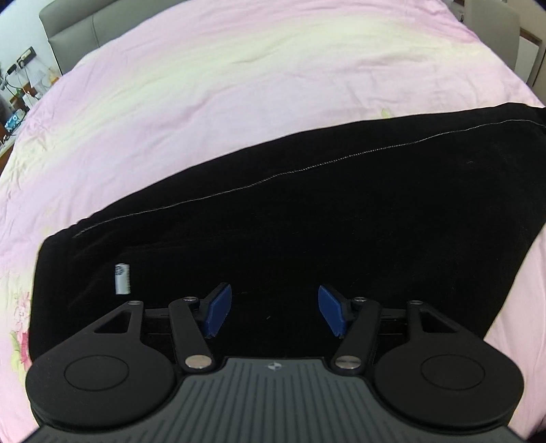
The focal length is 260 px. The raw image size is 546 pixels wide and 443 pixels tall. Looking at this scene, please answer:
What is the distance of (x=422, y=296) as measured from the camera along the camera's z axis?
0.659 feet

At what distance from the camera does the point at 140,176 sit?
0.326 meters

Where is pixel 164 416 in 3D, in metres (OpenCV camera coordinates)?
(-0.024, 0.041, 0.039)

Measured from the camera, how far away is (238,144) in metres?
0.324

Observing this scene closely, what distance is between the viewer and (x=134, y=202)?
0.246m

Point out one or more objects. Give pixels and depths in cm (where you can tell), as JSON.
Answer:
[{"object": "grey headboard", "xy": [85, 31]}, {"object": "small white label", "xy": [122, 278]}, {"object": "pink floral bedspread", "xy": [204, 102], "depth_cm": 38.5}]

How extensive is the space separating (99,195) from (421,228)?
43.1 centimetres

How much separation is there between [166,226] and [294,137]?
17.7 centimetres

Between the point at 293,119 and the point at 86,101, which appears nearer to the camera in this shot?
the point at 293,119

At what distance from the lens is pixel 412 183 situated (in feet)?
0.823

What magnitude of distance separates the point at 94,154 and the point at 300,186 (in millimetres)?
390

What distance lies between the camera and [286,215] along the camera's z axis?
24.4 centimetres

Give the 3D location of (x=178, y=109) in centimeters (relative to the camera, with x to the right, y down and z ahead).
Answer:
(-16.8, -20.4, 38.8)

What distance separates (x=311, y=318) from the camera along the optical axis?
0.668ft

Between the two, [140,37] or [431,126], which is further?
[140,37]

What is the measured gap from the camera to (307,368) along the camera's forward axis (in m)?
0.058

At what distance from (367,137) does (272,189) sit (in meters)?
0.137

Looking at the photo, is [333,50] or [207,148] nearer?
[207,148]
